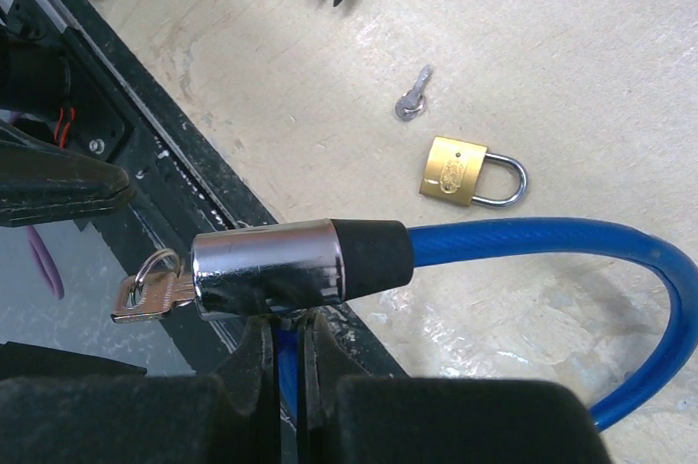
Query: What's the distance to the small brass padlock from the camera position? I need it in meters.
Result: 0.256 m.
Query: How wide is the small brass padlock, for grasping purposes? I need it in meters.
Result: 0.035 m.
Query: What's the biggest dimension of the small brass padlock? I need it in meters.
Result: 0.057 m.
